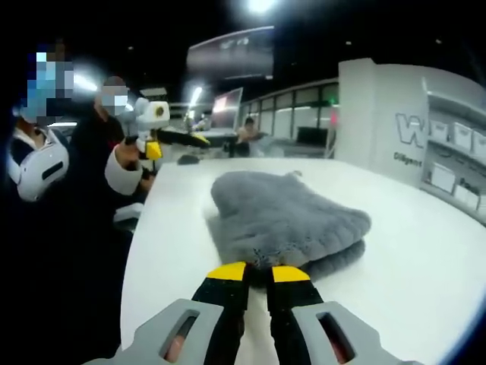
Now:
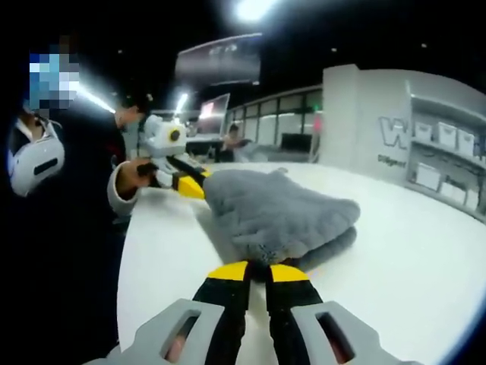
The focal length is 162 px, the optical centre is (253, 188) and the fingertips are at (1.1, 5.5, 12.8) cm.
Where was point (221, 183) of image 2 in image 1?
[229, 186]
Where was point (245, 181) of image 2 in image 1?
[254, 184]
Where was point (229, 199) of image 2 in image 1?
[234, 202]
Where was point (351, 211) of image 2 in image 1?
[361, 222]
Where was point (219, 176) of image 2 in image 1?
[228, 177]
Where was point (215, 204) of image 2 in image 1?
[221, 206]
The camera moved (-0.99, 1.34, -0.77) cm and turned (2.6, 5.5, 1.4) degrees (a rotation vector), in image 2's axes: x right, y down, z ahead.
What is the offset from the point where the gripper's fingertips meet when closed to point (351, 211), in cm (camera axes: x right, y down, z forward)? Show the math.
In image 1: (361, 222)
Lens distortion: too large to triangulate
Depth by eye ≈ 17.5 cm
Right of the camera ≈ 12.3 cm
Down from the camera ≈ 2.8 cm
Offset = (right, down, depth) - fingertips = (12.3, 2.8, 17.5) - (1.1, 5.5, 12.8) = (11.2, -2.7, 4.7) cm
Between the fingers? no
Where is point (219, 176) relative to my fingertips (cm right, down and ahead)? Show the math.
In image 1: (228, 177)
Lens distortion: small
Corrected for the turn = (228, 177) rotated by (-2.6, -5.5, -1.4) degrees = (212, 185)
Disparity in y = 185 - 176 = 9 px, too small to triangulate
Depth by eye ≈ 23.2 cm
Right of the camera ≈ -5.0 cm
Down from the camera ≈ -1.9 cm
Offset = (right, down, depth) - fingertips = (-5.0, -1.9, 23.2) - (1.1, 5.5, 12.8) = (-6.1, -7.4, 10.4) cm
Between the fingers? no
